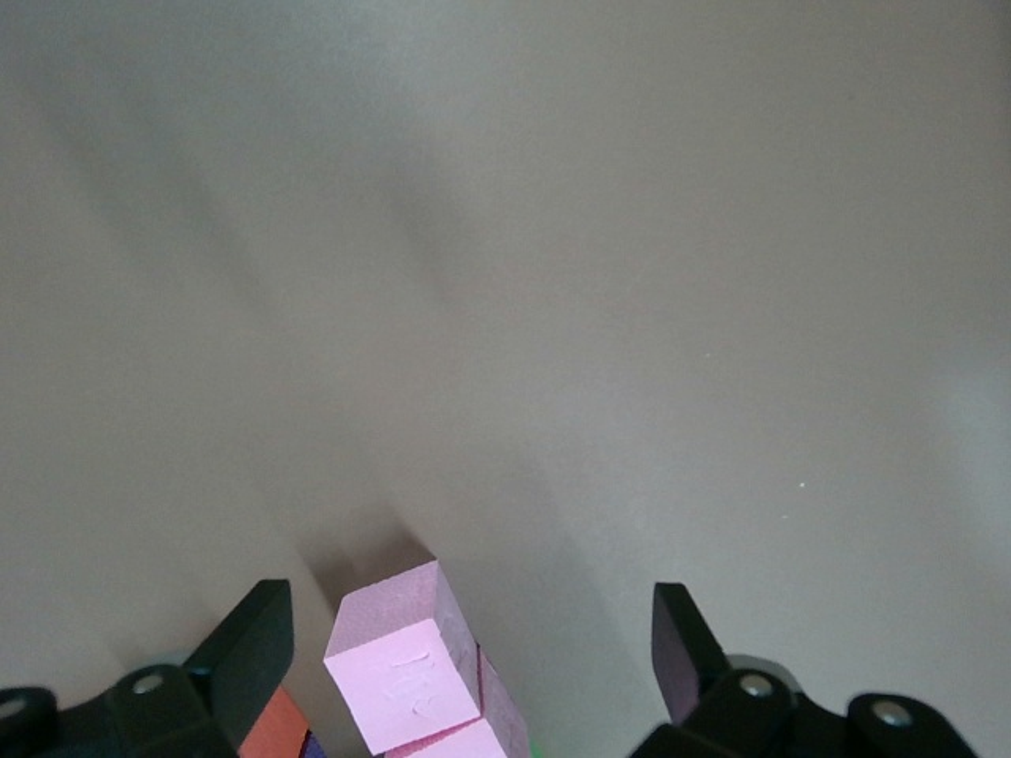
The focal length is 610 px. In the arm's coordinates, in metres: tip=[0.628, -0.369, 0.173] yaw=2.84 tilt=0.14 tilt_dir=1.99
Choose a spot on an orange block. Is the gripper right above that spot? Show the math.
Orange block: at (278, 730)
Where the gripper would land: (460, 436)
Offset right in the picture ≈ -0.109 m
Offset up in the picture ≈ -0.161 m
Picture right, in the arm's axes = (cos(yaw), sin(yaw)) = (cos(2.84), sin(2.84)) = (-0.955, 0.297)
Picture up, in the arm's axes = (-sin(yaw), cos(yaw)) = (-0.297, -0.955)
Move = offset right × picture right + offset up × picture up = -0.109 × (-0.955, 0.297) + (-0.161) × (-0.297, -0.955) = (0.152, 0.121) m
Goal = tip + move = (0.628, -0.369) + (0.152, 0.121) = (0.780, -0.248) m
Length of the move = √(0.152² + 0.121²) = 0.194 m
Lined up (within 0.02 m)? 0.194 ≥ 0.02, so no
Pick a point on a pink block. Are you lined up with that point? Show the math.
Pink block: at (402, 651)
Where the gripper would land: (460, 436)
Offset right in the picture ≈ -0.033 m
Offset up in the picture ≈ -0.091 m
Picture right, in the arm's axes = (cos(yaw), sin(yaw)) = (cos(2.84), sin(2.84)) = (-0.955, 0.297)
Picture up, in the arm's axes = (-sin(yaw), cos(yaw)) = (-0.297, -0.955)
Move = offset right × picture right + offset up × picture up = -0.033 × (-0.955, 0.297) + (-0.091) × (-0.297, -0.955) = (0.059, 0.077) m
Goal = tip + move = (0.628, -0.369) + (0.059, 0.077) = (0.687, -0.292) m
Length of the move = √(0.059² + 0.077²) = 0.097 m
Lined up (within 0.02 m)? 0.097 ≥ 0.02, so no
